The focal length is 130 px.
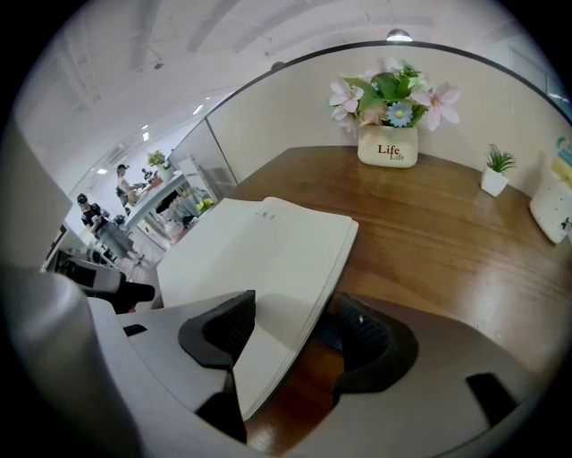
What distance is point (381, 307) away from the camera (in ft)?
0.281

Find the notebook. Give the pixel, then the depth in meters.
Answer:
(267, 260), 0.131 meters

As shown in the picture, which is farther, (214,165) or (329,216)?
(214,165)

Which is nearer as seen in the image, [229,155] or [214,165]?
[229,155]

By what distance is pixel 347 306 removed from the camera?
75 mm

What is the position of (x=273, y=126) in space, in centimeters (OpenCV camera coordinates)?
(-6.9, -35.6, 41.2)

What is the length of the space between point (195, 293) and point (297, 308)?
0.358ft

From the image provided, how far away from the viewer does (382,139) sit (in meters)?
0.186

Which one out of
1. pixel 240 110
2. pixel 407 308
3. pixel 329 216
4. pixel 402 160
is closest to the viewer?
pixel 407 308

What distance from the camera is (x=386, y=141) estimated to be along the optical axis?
0.183m

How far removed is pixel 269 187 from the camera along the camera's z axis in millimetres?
268

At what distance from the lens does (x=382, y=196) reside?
0.548ft

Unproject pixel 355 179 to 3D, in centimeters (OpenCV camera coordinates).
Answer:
(10.7, -8.1, 21.0)

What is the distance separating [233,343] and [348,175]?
0.264m

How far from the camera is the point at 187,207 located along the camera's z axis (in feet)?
2.574

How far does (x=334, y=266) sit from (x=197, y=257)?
7.24 inches

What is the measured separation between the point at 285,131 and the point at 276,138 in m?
0.051

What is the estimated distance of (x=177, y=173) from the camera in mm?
1146
